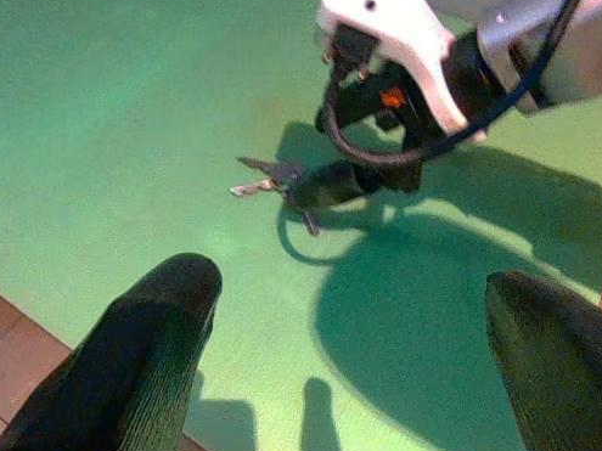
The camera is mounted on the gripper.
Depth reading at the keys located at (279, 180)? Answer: Maybe 33.1 cm.
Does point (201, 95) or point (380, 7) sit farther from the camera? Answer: Point (201, 95) is the more distant one.
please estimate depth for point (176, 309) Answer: Somewhere near 7.6 cm.
